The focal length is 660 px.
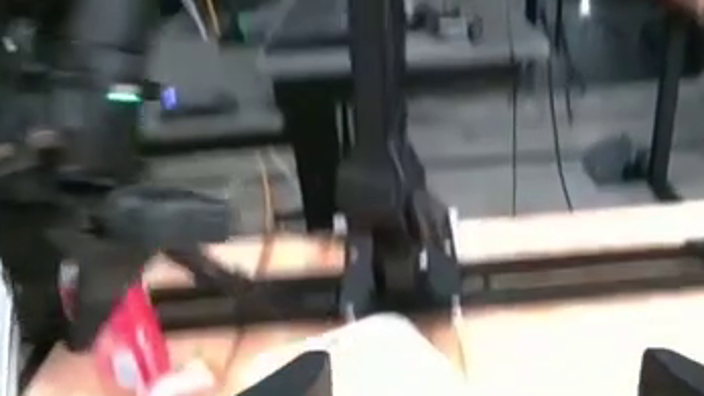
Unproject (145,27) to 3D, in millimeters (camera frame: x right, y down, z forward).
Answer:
(-102, -84, 355)

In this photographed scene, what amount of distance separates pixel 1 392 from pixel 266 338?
0.24 meters

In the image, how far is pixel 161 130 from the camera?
1080 mm

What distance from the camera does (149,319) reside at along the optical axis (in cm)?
61.1

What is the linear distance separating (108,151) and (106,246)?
0.05 m

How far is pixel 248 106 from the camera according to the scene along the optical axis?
1.11 meters

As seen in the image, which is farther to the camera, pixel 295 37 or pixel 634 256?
pixel 295 37

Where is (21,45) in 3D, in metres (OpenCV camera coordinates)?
(-0.155, -0.071, 0.340)

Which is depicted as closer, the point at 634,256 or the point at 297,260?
the point at 634,256

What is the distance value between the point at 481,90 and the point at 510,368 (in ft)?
1.80

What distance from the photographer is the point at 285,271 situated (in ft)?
2.52

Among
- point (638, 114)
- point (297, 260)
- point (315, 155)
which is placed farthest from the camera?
point (638, 114)

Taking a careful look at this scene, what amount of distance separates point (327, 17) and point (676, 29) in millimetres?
1811

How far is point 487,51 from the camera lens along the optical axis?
101.2cm

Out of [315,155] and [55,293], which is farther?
[315,155]

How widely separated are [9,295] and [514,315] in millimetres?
486

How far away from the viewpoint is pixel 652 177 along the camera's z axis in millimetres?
2616

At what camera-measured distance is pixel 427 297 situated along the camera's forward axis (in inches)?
26.08

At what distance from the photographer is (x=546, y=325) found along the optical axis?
631 mm

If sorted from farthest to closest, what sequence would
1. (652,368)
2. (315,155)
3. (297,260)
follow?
(315,155) → (297,260) → (652,368)

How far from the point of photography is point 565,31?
11.660ft

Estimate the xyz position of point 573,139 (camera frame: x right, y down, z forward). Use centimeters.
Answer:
(107.4, -28.4, 312.5)

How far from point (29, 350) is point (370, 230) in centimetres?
36.9
